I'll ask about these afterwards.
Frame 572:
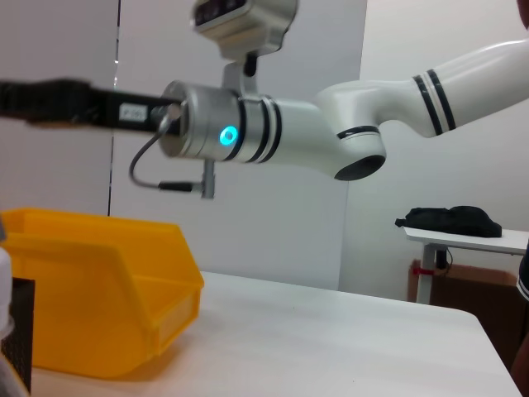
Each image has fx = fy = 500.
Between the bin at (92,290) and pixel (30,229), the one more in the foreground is the bin at (92,290).
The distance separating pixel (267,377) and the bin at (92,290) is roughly 19 centimetres.
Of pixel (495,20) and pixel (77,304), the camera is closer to pixel (77,304).
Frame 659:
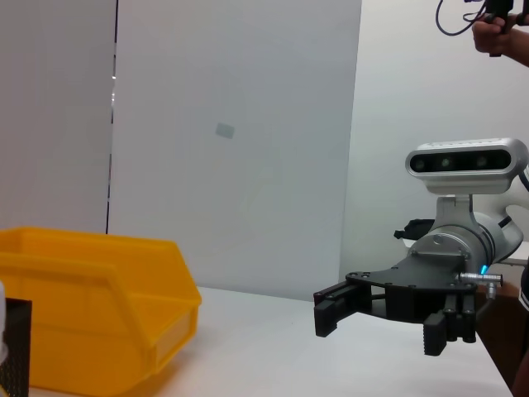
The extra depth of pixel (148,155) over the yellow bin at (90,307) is 44 centimetres.
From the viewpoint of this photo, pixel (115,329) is 43 centimetres away.
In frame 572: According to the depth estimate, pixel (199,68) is 83 centimetres from the camera.
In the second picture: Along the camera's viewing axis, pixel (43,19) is 68 centimetres out.
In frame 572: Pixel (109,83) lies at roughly 85 centimetres from the camera.
